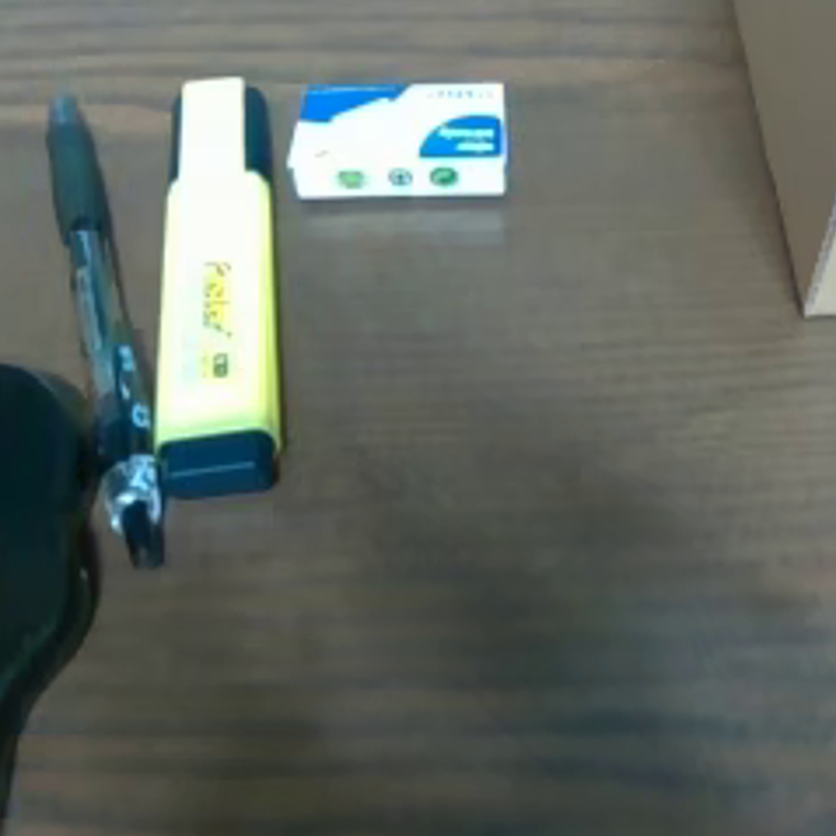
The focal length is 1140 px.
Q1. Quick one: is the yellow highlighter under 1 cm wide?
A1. No

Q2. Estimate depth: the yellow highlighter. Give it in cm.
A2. 24.9 cm

